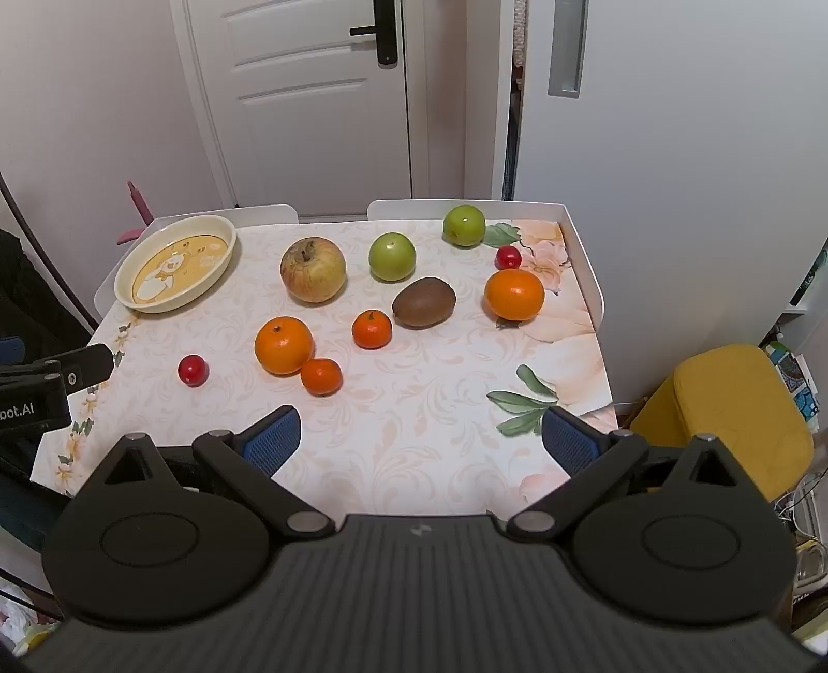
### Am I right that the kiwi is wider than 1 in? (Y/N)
Y

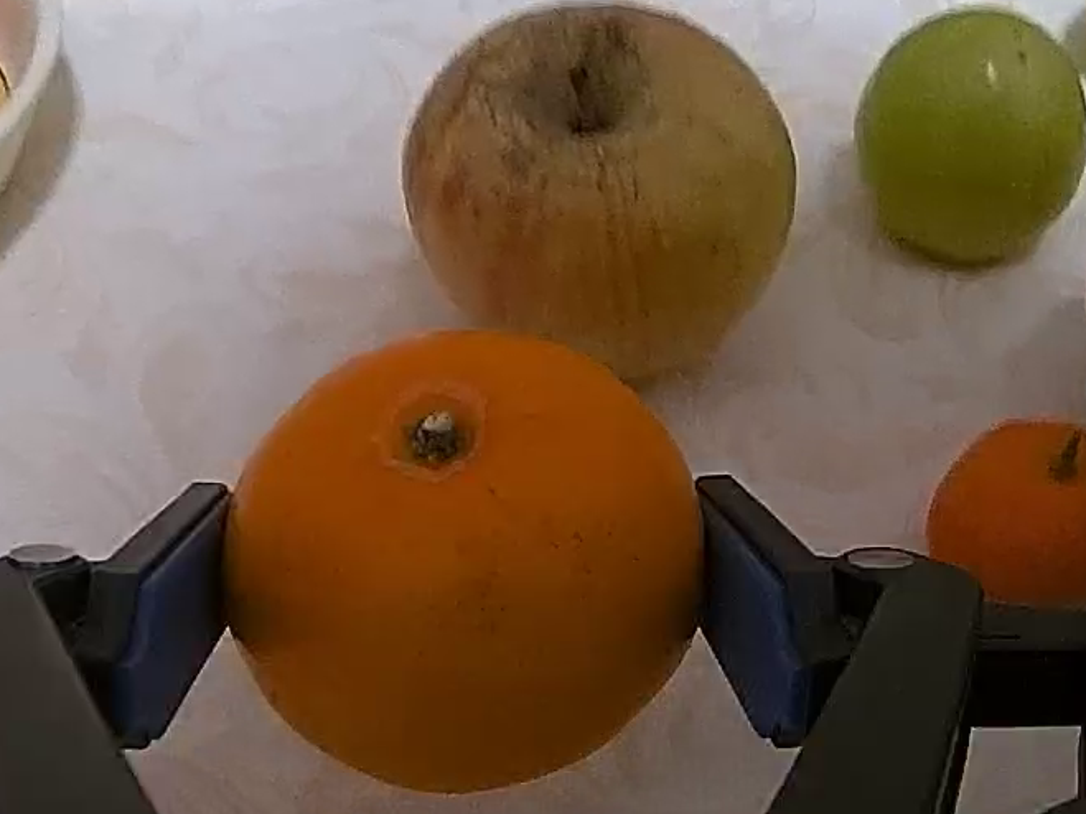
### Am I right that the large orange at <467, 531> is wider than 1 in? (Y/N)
Y

